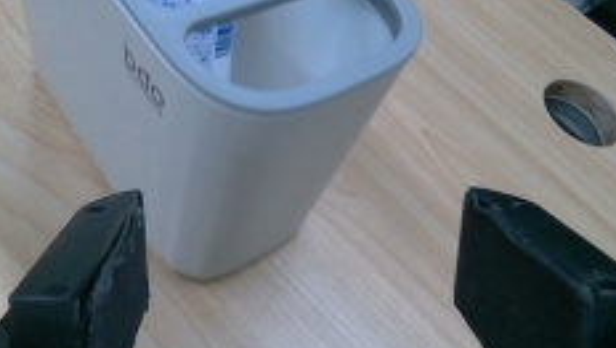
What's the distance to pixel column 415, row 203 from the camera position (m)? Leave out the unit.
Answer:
0.279
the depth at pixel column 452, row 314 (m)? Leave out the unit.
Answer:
0.251
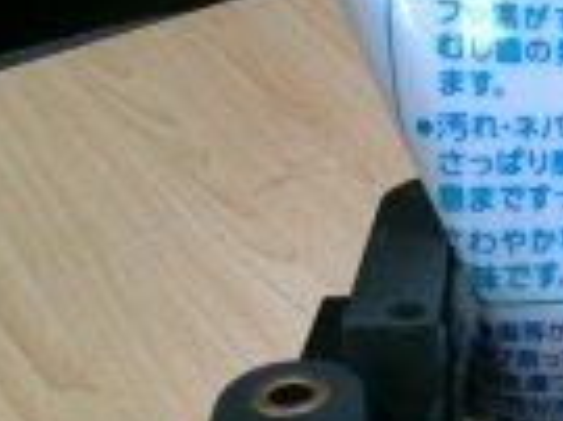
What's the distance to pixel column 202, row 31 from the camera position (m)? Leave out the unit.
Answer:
0.550
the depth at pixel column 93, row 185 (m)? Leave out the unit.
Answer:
0.459
